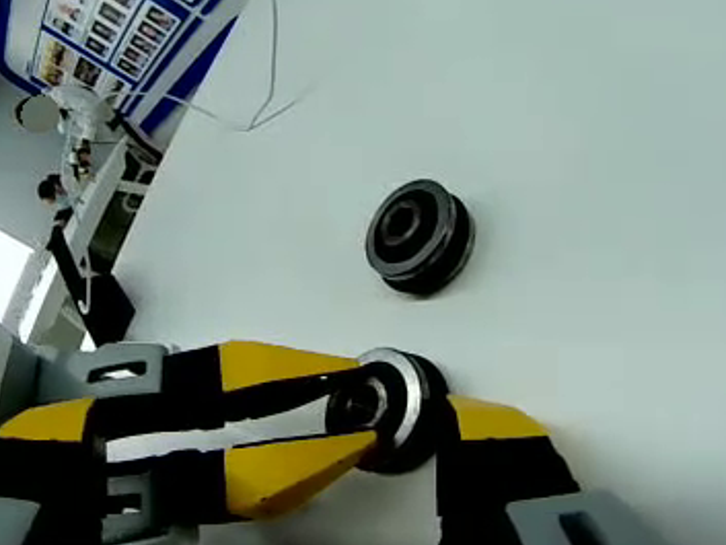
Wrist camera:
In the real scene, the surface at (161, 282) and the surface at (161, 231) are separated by 113 mm, point to point.
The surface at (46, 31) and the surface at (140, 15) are 1046 mm apart.
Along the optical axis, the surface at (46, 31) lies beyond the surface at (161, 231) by 1940 mm.
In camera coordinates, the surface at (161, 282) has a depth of 405 mm.
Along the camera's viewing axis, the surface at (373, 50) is 292 mm out.
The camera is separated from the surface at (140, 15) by 2337 mm.
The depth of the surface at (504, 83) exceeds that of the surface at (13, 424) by 107 mm.
